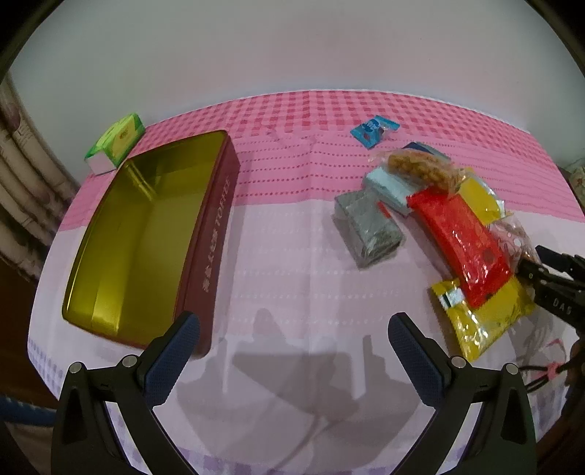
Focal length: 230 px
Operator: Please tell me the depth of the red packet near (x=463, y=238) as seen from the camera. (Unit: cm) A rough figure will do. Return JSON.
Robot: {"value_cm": 15}
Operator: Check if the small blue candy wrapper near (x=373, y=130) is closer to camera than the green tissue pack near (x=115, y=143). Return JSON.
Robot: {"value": true}
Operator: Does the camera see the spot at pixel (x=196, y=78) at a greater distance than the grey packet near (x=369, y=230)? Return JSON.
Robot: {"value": true}
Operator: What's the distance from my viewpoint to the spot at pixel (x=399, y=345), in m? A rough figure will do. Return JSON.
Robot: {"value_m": 0.09}
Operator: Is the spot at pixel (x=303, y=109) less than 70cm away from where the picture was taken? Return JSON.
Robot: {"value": true}
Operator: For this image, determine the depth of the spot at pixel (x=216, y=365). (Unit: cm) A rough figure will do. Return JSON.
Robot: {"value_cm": 15}
